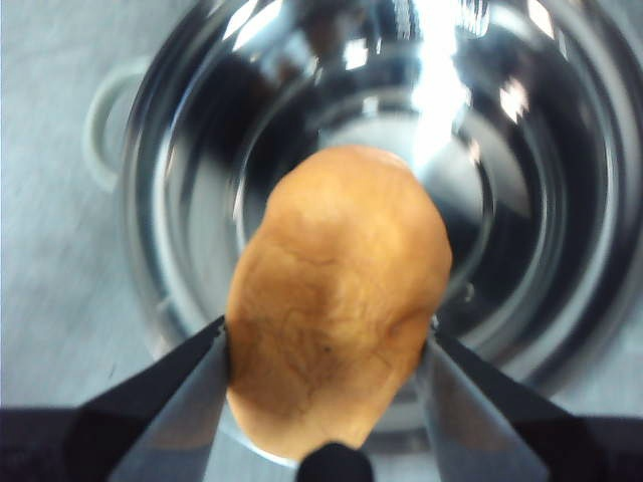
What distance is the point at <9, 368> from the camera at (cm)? 39.2 cm
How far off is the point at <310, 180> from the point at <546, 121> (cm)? 16.3 cm
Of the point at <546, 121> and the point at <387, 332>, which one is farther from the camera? the point at <546, 121>
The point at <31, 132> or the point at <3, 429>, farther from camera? the point at <31, 132>
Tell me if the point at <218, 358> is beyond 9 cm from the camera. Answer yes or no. yes
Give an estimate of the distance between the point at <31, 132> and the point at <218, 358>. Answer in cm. 40.1 cm
